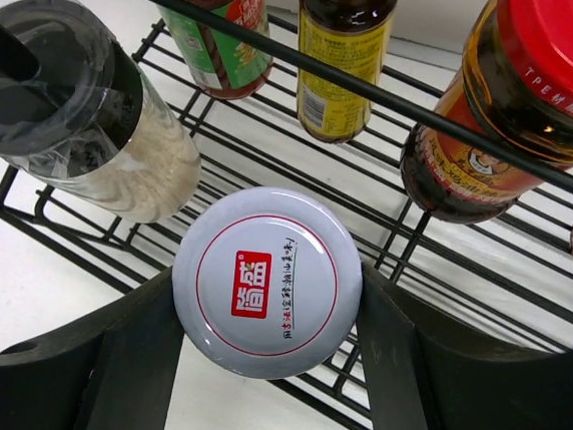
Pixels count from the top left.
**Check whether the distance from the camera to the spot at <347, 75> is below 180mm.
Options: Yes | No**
Yes

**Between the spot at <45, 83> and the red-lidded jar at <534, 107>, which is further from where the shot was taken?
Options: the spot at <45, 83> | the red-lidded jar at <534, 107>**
the spot at <45, 83>

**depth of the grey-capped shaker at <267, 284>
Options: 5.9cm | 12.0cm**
12.0cm

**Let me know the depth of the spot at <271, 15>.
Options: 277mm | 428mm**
428mm

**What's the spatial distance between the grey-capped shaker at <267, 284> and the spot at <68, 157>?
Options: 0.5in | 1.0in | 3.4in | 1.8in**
3.4in

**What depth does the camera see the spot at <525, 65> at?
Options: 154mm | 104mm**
104mm

